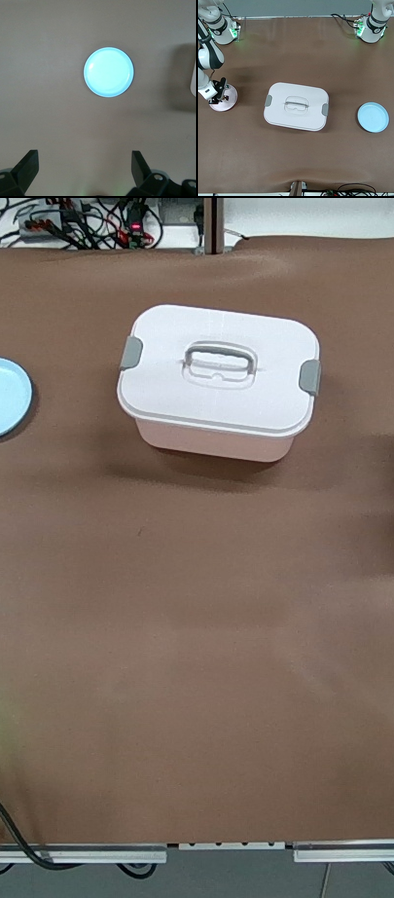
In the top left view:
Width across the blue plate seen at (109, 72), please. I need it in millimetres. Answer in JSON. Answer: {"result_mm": 189}
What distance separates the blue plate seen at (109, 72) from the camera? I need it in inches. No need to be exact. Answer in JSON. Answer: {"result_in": 24}
